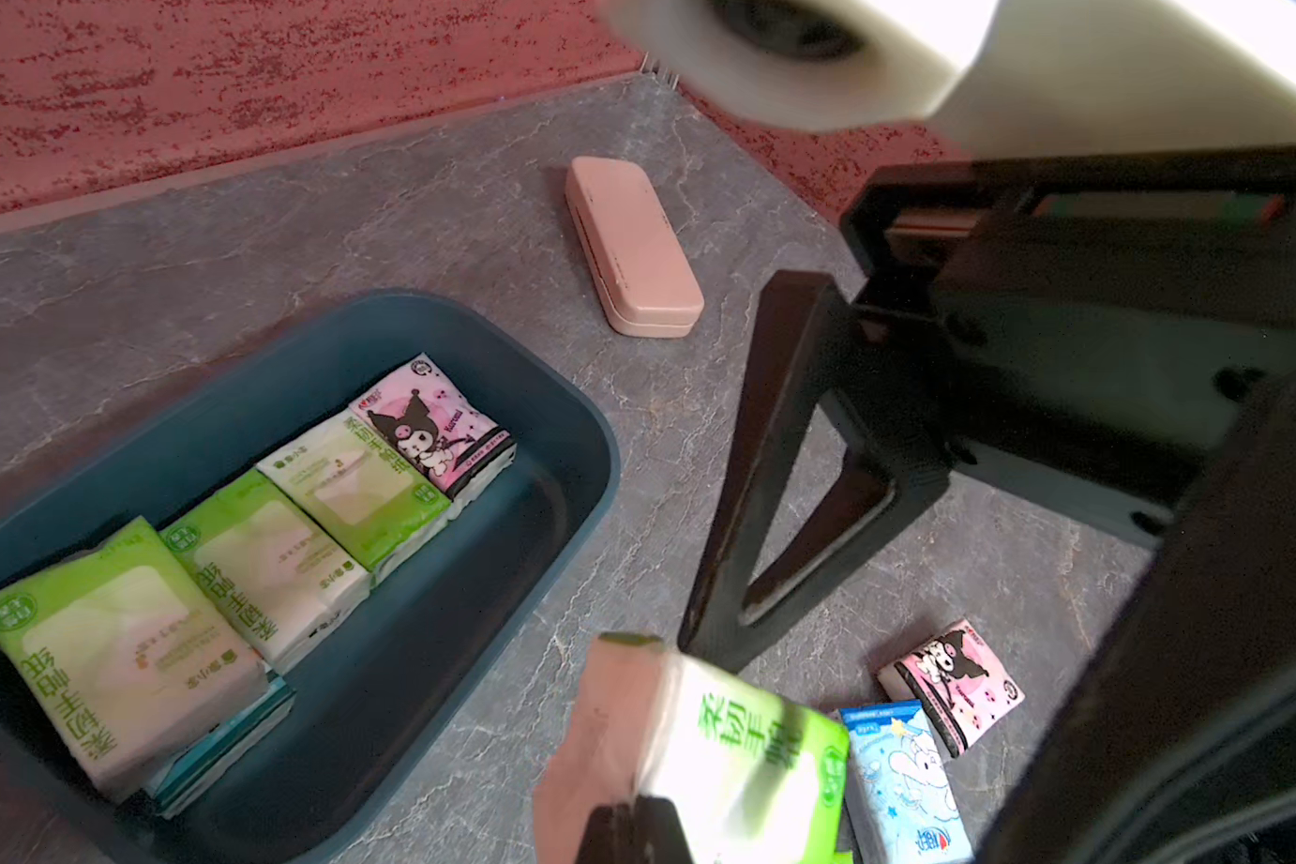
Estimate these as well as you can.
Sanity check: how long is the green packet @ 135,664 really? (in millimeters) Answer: Around 74 millimeters
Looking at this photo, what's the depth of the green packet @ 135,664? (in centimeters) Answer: Around 20.9 centimeters
